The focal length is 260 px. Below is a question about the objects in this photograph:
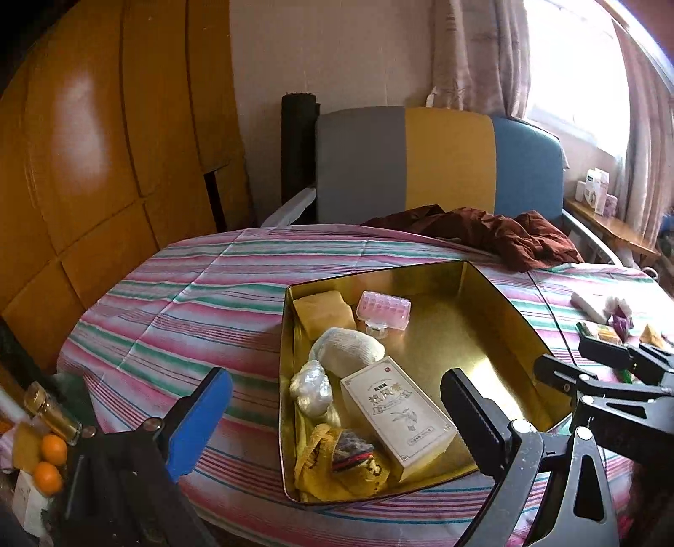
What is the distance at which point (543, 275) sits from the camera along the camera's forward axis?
1.291 ft

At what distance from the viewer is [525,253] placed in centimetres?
39.0

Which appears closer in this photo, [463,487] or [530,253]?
[463,487]

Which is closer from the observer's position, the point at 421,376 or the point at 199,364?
the point at 421,376

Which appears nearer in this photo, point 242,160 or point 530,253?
point 530,253

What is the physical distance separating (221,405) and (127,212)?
87.2 centimetres

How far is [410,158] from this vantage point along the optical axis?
0.862m

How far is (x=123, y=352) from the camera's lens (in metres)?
0.319

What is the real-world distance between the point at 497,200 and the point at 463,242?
1.882 ft

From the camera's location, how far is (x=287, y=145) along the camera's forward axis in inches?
40.22

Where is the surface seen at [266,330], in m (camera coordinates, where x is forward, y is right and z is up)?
(0.348, -0.096, -0.049)

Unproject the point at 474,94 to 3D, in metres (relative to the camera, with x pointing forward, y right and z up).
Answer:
(0.765, 0.619, 0.890)

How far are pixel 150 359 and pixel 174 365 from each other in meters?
0.055

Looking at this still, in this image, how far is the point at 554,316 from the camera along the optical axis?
0.997 feet

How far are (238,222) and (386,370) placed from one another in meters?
1.276

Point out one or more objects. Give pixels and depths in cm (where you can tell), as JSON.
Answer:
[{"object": "gold metal tin", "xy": [485, 303], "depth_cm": 31.4}, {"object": "pink hair roller", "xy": [383, 313], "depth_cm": 31.4}, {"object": "yellow sponge", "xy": [324, 313], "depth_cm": 31.5}, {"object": "white sock roll", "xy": [348, 351], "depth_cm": 25.1}, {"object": "yellow pouch", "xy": [337, 463], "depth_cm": 15.2}, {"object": "bottle", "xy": [51, 415]}]

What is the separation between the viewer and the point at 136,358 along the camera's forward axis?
310mm

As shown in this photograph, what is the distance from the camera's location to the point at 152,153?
65.2cm
